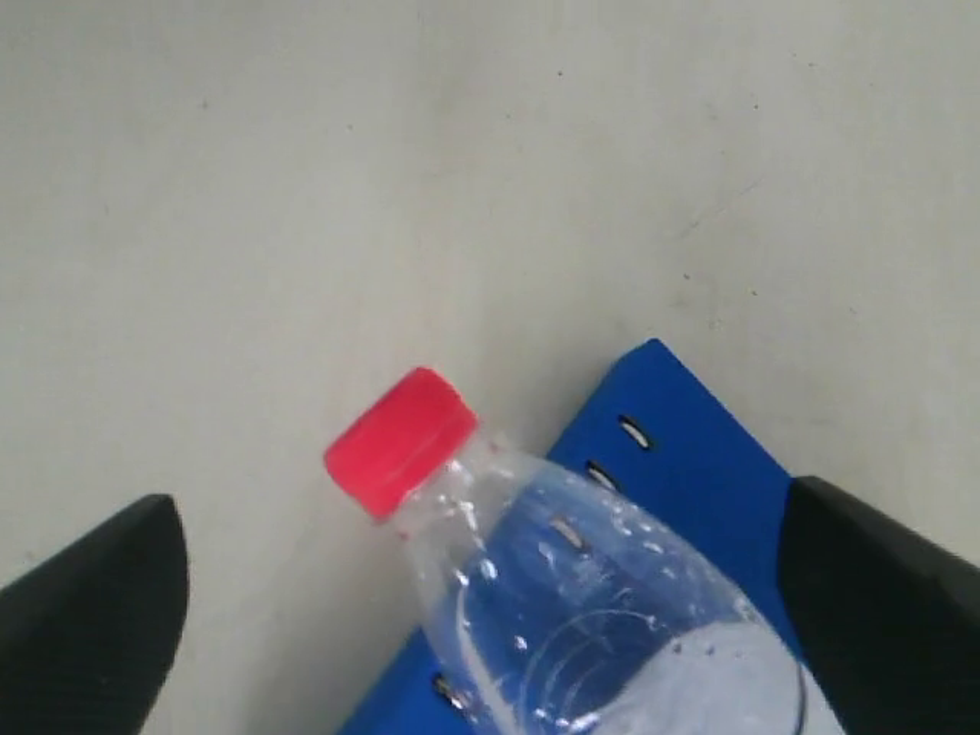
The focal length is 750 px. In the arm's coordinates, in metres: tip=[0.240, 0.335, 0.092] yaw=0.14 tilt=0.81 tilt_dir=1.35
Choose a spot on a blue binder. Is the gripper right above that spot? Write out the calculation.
Blue binder: pixel (689, 460)
Going straight down, the gripper lands at: (408, 560)
Gap right in the picture ≈ 0.098 m
Gap up in the picture ≈ 0.039 m
Picture right, in the arm's axes = (cos(yaw), sin(yaw)) = (cos(0.14), sin(0.14)) = (0.990, 0.140)
Picture up, in the arm's axes = (-sin(yaw), cos(yaw)) = (-0.140, 0.990)
Move = gap right * picture right + gap up * picture up = 0.098 * (0.990, 0.140) + 0.039 * (-0.140, 0.990) = (0.092, 0.052) m
Goal = tip + move = (0.240, 0.335) + (0.092, 0.052) = (0.332, 0.387) m
Length of the move = sqrt(0.092^2 + 0.052^2) = 0.106 m
Lined up (within 0.02 m)? 0.106 >= 0.02, so no
